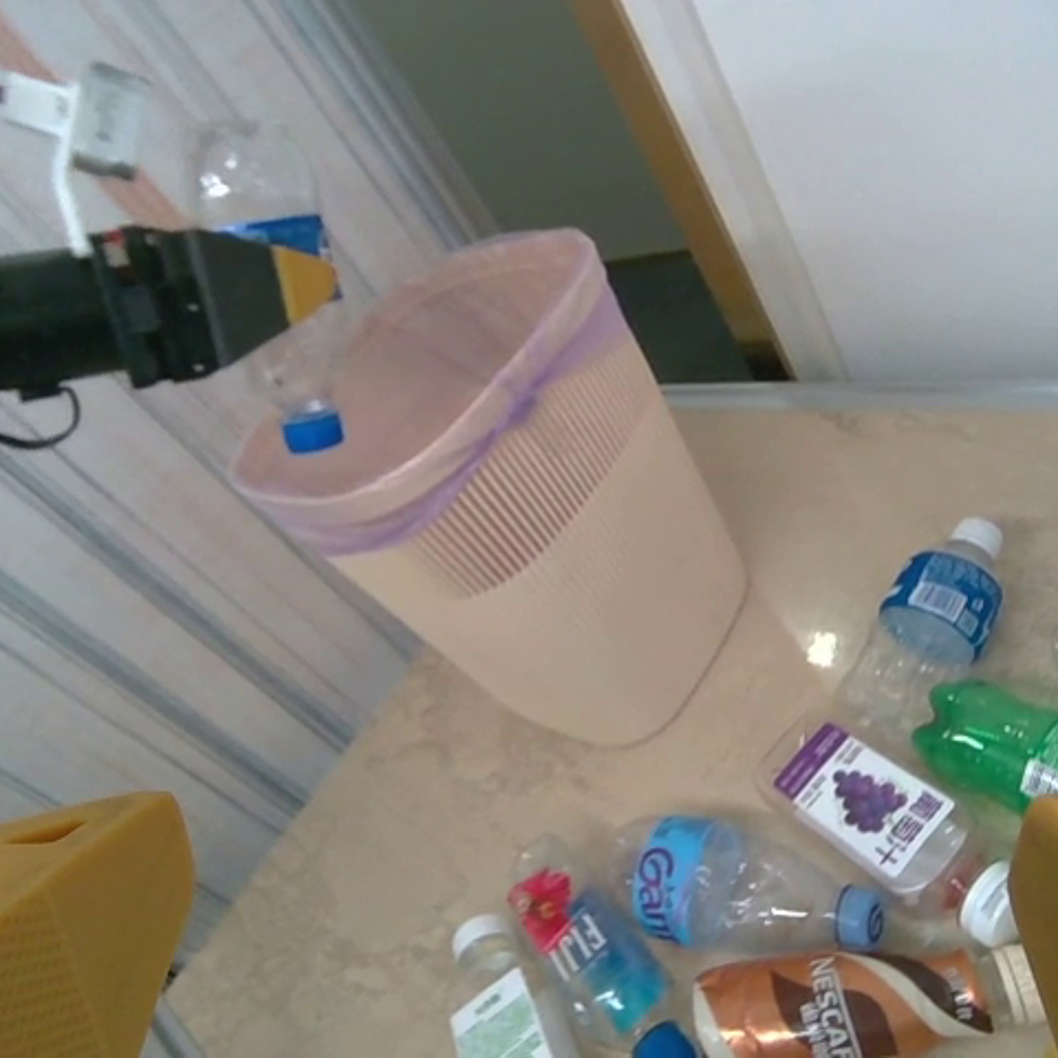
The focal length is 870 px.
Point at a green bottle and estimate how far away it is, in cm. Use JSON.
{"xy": [1017, 750], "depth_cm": 44.0}
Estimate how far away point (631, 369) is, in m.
0.548
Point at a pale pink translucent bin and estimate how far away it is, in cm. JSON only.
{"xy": [512, 497], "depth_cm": 48.4}
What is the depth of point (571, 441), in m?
0.506
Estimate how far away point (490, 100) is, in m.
2.724
